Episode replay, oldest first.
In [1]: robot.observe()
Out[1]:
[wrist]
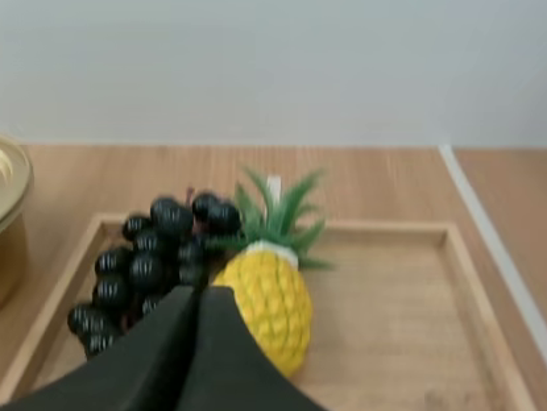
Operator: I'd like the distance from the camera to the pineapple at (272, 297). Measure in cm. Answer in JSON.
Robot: {"result_cm": 25.2}
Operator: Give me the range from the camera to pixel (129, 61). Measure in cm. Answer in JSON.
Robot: {"result_cm": 45.8}
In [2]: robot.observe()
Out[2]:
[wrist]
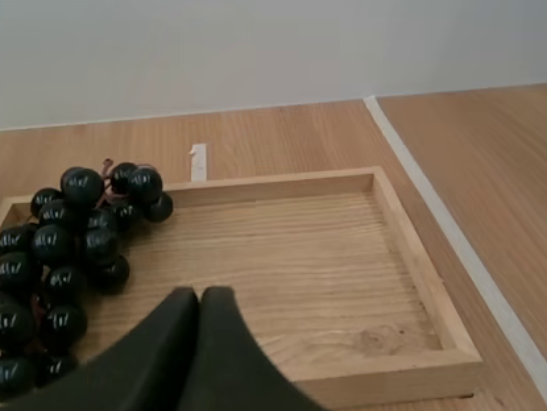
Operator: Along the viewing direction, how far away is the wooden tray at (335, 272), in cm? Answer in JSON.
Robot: {"result_cm": 30.0}
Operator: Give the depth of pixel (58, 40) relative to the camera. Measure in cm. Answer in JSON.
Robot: {"result_cm": 42.6}
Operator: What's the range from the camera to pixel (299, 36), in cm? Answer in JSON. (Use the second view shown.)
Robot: {"result_cm": 44.8}
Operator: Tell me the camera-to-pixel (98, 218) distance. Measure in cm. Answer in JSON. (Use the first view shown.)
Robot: {"result_cm": 37.0}
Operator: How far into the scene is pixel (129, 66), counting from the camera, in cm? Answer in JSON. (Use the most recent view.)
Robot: {"result_cm": 44.8}
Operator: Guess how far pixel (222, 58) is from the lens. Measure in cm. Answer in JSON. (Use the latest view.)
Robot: {"result_cm": 45.3}
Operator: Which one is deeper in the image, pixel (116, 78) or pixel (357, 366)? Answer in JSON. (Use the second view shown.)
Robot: {"result": "pixel (116, 78)"}
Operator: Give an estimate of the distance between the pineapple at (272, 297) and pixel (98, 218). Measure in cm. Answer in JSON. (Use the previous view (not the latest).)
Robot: {"result_cm": 17.8}
